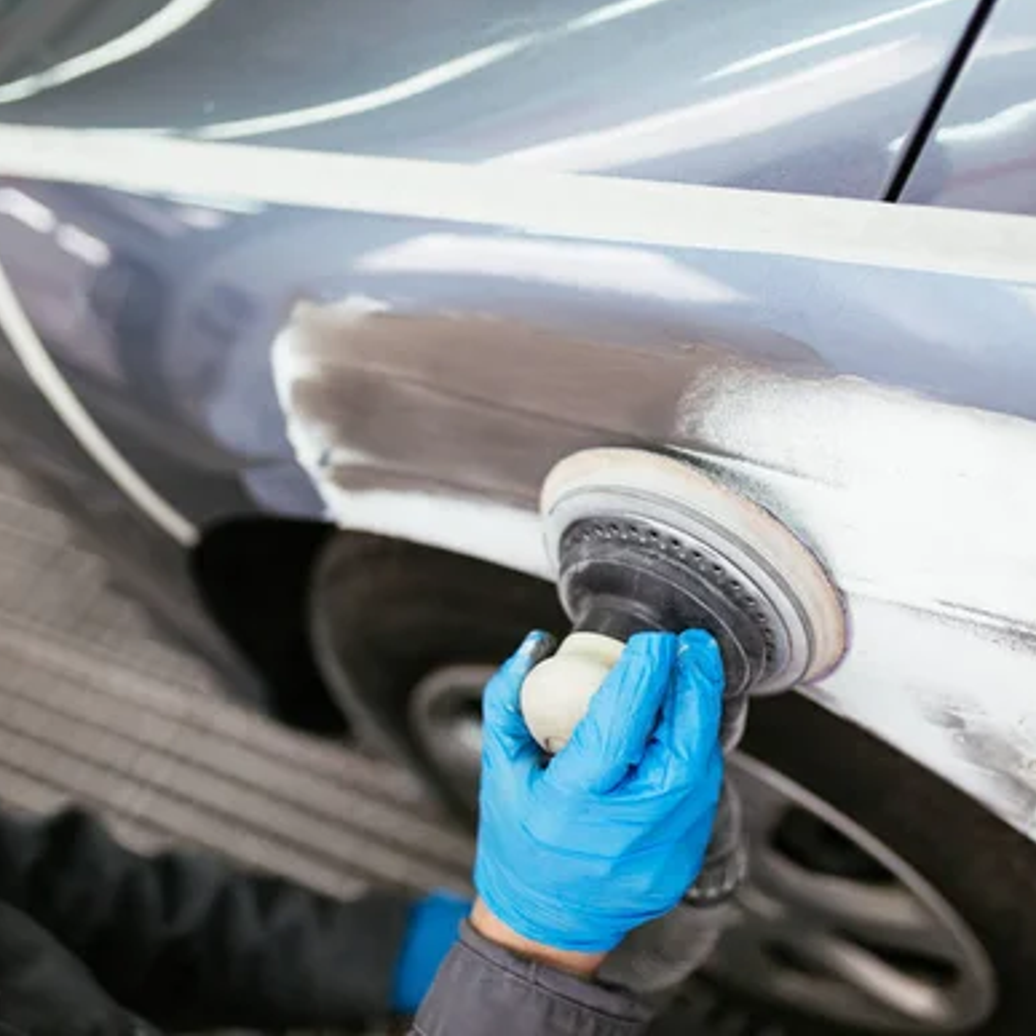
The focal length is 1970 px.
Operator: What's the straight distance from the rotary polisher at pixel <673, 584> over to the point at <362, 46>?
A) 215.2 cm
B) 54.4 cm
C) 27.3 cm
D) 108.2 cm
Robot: C
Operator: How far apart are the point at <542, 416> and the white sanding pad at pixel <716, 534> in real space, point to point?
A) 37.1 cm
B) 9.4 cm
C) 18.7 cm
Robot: B
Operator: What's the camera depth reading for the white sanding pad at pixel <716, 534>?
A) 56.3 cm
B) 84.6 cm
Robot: B
